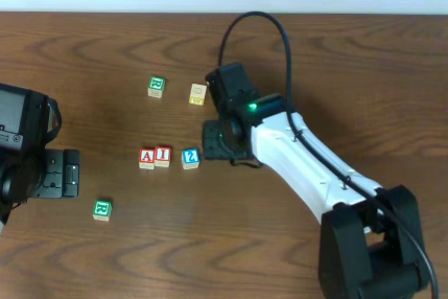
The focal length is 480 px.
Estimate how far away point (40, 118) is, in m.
0.526
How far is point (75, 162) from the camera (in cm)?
65.0
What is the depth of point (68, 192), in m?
0.646
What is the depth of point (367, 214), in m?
0.494
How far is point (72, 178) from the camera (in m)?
0.645
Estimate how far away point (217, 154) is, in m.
0.809
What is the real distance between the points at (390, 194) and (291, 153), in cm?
12.0
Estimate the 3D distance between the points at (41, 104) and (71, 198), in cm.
16.4
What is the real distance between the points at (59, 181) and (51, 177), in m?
0.011
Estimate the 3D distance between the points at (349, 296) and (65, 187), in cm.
37.3
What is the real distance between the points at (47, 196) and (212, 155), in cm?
30.8
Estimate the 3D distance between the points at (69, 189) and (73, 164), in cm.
3.5
